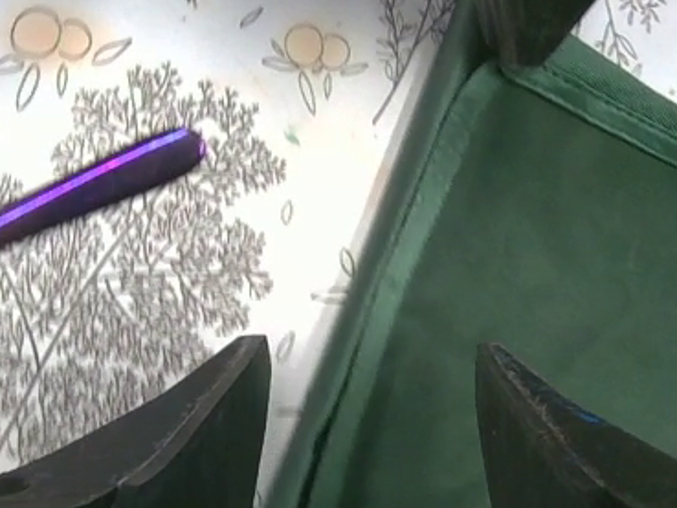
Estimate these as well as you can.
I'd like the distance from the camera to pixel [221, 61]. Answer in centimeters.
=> 17 cm
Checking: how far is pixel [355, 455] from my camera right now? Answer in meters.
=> 0.18 m
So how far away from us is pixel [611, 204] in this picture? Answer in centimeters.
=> 20 cm
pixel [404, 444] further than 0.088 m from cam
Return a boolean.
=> true
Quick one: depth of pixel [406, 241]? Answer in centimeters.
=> 18 cm
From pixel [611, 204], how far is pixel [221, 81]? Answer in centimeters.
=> 11 cm
